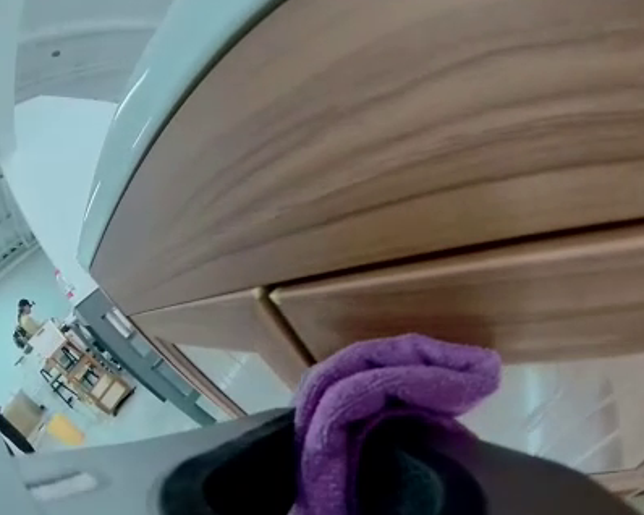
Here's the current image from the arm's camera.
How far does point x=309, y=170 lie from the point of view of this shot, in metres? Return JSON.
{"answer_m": 0.071}

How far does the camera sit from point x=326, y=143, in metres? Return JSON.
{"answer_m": 0.065}

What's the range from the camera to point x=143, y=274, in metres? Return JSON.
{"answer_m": 0.166}

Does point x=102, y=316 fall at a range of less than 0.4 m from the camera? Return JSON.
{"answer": false}

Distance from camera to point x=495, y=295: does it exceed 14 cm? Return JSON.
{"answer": false}

